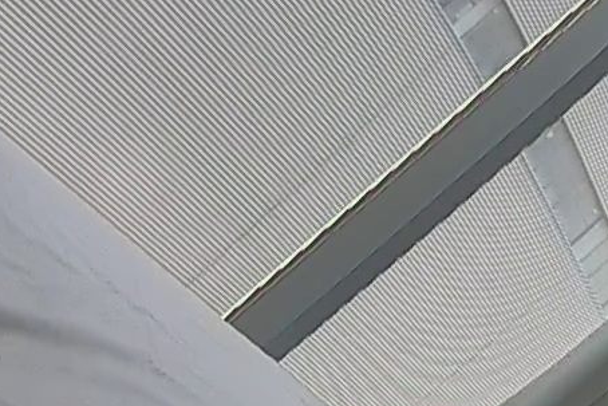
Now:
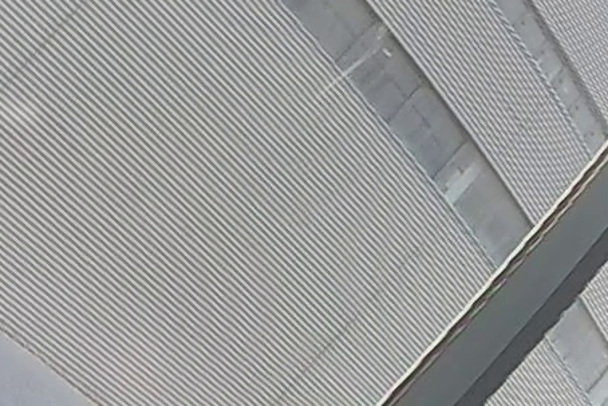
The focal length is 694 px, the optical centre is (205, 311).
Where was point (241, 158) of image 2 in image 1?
out of view
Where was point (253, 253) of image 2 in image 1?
[231, 54]
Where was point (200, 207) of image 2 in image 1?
[181, 4]
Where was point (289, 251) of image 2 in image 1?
[267, 54]
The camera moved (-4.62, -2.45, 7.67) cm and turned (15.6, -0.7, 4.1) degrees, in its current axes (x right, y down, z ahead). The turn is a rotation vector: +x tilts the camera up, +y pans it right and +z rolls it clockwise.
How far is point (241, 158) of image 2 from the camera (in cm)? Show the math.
Same point in image 1: out of view, so can't triangulate
Depth by eye ≈ 122.6 cm
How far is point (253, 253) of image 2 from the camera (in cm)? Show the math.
Same point in image 1: (231, 54)
Lens distortion: too large to triangulate
Depth by eye ≈ 128.6 cm
